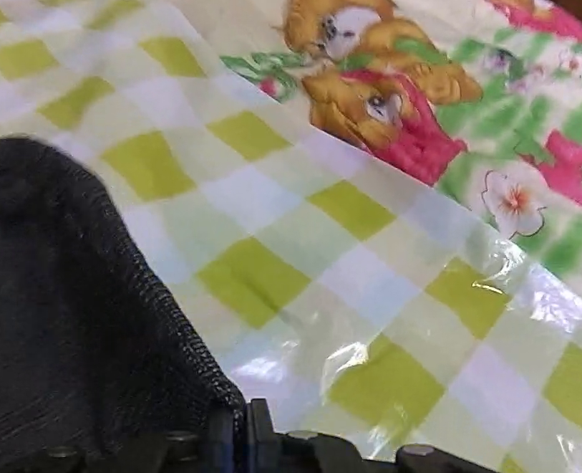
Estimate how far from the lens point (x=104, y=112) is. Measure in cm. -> About 38.9 centimeters.
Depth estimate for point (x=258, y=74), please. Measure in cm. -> About 53.2 centimeters.
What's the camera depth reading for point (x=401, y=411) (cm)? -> About 28.9 centimeters.
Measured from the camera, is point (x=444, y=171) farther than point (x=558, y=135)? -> No.
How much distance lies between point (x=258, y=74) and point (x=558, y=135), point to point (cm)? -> About 35.1 centimeters.
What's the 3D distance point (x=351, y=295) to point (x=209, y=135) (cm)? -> About 18.2 centimeters.
